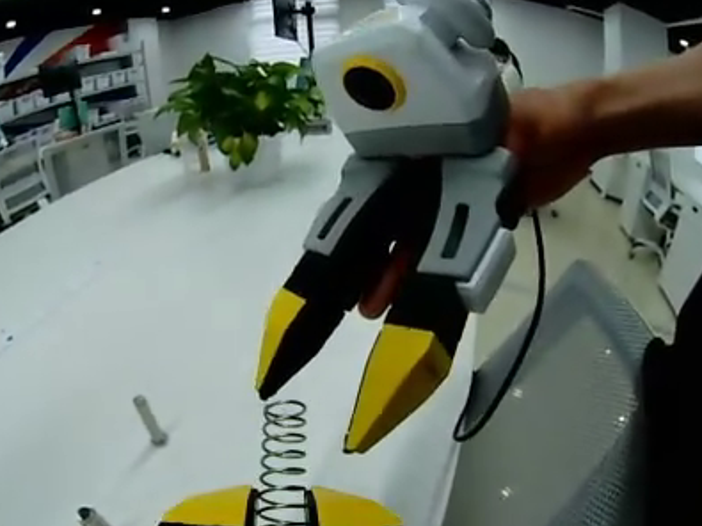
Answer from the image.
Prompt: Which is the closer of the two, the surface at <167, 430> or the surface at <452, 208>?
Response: surface at <452, 208>

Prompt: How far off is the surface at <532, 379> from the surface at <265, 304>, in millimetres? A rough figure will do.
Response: 322

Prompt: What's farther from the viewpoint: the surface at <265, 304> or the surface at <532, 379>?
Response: surface at <265, 304>

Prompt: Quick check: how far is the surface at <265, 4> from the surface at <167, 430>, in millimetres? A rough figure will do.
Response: 6814

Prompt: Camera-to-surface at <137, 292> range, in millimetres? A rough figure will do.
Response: 477

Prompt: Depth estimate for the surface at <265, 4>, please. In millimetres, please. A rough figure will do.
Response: 5190

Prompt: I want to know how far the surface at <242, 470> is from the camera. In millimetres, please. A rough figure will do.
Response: 260

